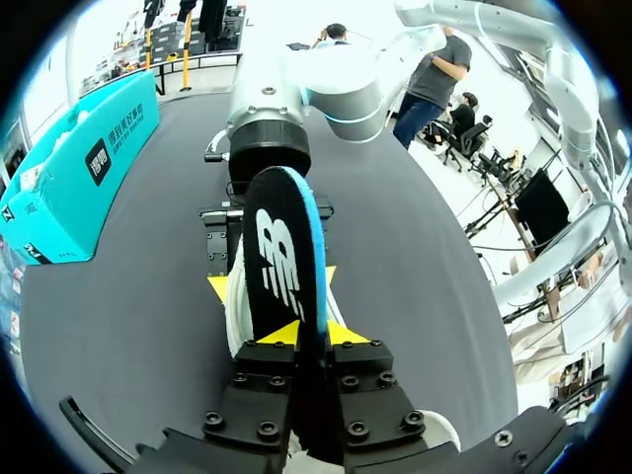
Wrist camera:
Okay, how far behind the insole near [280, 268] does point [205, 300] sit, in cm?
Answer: 8.7cm
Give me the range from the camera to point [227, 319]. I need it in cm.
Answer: 13.2cm
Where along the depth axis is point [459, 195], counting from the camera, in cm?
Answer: 215.0cm
